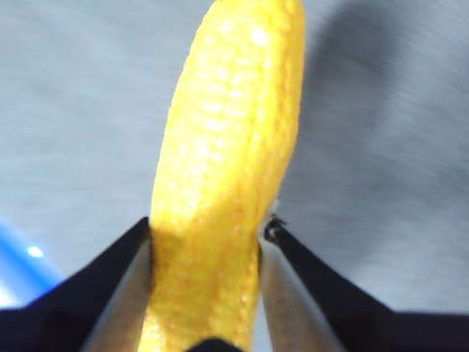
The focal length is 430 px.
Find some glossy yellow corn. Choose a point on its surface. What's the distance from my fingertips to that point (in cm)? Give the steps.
Where the fingertips would meet: at (207, 228), depth ≈ 13.4 cm
Glossy yellow corn: at (231, 132), depth ≈ 10.8 cm
Ahead = object depth - fingertip depth = 10.8 - 13.4 = -2.6 cm
Right of the fingertips ≈ 0.6 cm
Down from the fingertips ≈ -2.9 cm
Straight-line distance = √(ahead² + right² + down²) = √((-2.6)² + 0.6² + (-2.9)²) = 3.9 cm
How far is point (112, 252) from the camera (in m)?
0.104
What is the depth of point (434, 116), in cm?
17.4
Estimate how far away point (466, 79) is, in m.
0.171
